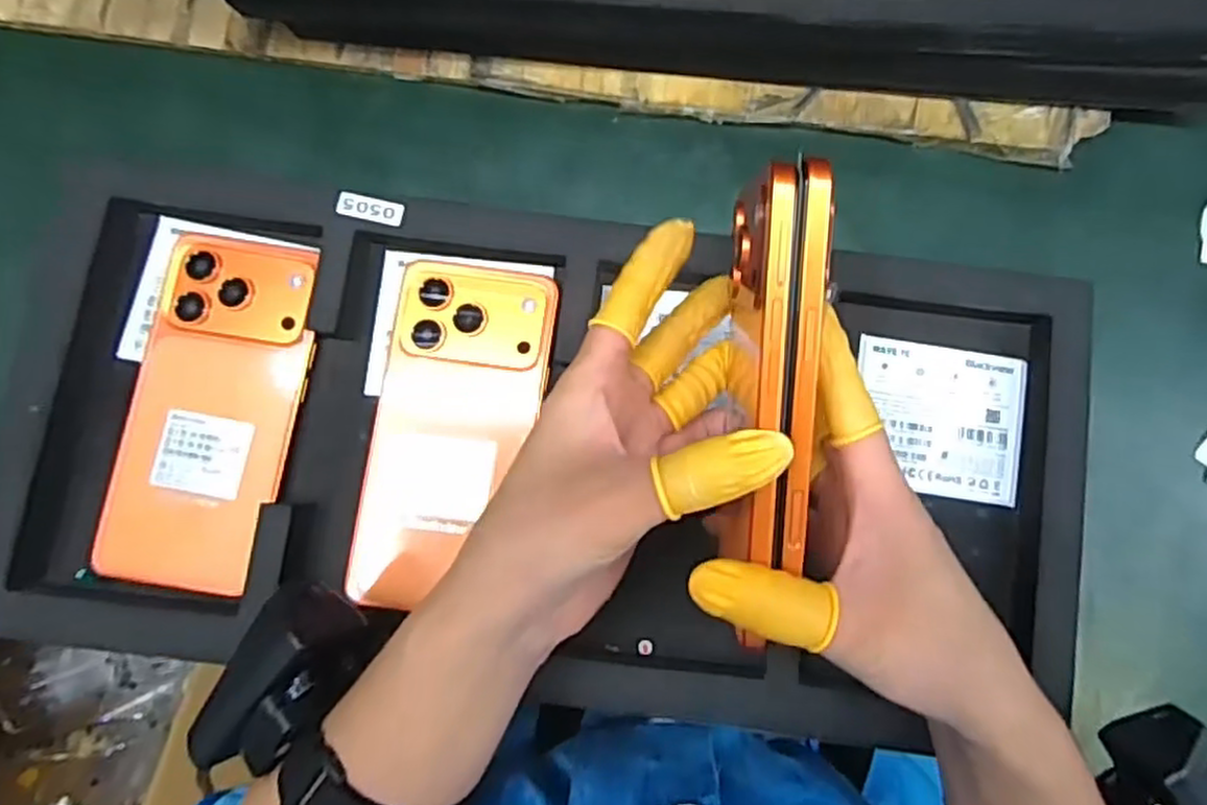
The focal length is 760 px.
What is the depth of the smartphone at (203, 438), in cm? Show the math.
Edges: (258, 241), (166, 588)
True size across the view ~ 16.1 cm
Size in the image = sqrt((258 - 166)**2 + (588 - 241)**2) = 359 px
Depth = focal length * true size / size in the image = 760 * 16.1 / 359 = 34.1 cm
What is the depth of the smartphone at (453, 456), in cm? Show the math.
Edges: (473, 264), (406, 610)
True size across the view ~ 16.4 cm
Size in the image = sqrt((473 - 406)**2 + (610 - 264)**2) = 352 px
Depth = focal length * true size / size in the image = 760 * 16.4 / 352 = 35.4 cm
